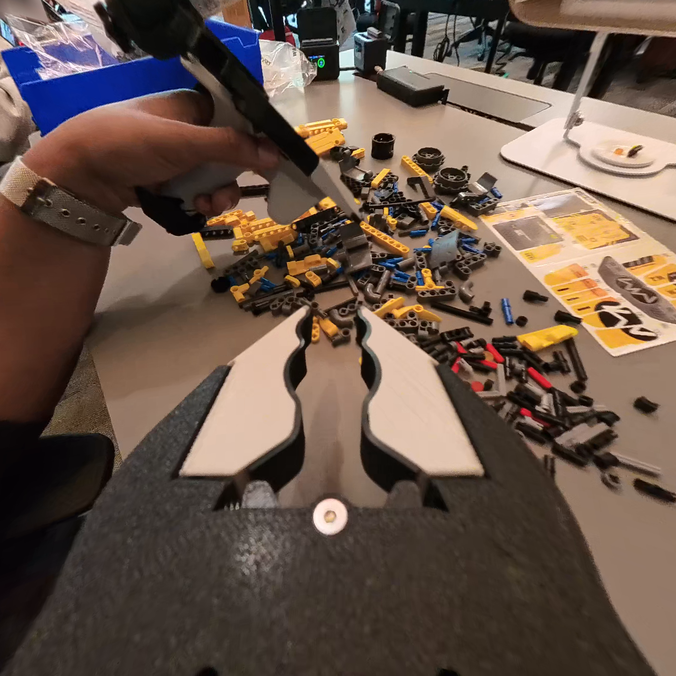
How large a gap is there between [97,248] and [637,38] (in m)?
2.225

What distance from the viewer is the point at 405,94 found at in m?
0.476

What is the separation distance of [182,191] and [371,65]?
0.594 meters

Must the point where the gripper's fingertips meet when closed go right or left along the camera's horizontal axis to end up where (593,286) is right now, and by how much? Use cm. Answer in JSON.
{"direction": "right", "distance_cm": 21.1}

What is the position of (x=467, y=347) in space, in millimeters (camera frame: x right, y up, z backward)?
(93, -7, -204)

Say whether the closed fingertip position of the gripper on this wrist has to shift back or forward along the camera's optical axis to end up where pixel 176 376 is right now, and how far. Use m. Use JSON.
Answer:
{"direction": "forward", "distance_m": 0.053}

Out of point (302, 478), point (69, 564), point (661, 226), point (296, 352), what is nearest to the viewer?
point (69, 564)

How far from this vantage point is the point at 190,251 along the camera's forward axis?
0.937ft

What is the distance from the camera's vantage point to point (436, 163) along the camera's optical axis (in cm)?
34.4

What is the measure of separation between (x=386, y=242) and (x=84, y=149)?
22.0 cm

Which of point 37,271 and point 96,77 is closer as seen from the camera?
point 37,271

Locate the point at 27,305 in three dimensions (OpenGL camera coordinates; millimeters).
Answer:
(-198, 21, -181)

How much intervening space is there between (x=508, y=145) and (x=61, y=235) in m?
0.481

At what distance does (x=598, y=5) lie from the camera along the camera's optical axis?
22.3 cm

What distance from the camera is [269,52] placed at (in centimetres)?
49.3

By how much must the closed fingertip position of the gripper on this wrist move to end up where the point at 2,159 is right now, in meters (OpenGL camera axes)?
(-0.755, 0.387, -0.486)

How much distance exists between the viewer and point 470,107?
1.526 feet

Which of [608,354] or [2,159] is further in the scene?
[2,159]

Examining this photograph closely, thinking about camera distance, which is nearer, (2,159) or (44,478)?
(44,478)

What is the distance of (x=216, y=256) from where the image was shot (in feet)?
0.918

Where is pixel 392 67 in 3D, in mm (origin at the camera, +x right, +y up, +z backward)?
(117, 584, -613)

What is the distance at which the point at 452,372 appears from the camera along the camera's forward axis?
93 millimetres

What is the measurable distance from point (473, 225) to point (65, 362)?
0.368m

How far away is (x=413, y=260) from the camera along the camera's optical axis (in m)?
0.252

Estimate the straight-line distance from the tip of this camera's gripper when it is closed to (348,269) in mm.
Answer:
103

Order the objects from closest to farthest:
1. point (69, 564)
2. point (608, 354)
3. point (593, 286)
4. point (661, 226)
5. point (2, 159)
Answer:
point (69, 564) < point (608, 354) < point (593, 286) < point (661, 226) < point (2, 159)

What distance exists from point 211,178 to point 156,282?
0.113 metres
